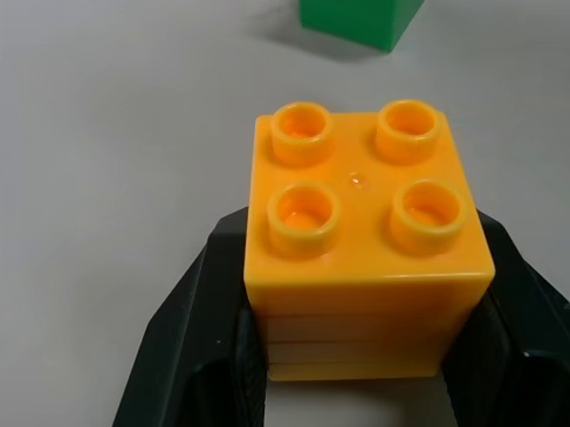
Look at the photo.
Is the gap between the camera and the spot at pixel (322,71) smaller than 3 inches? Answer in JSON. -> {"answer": false}
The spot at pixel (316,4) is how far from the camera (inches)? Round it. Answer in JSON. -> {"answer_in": 5}
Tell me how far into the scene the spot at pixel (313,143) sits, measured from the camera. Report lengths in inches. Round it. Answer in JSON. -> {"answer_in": 3}
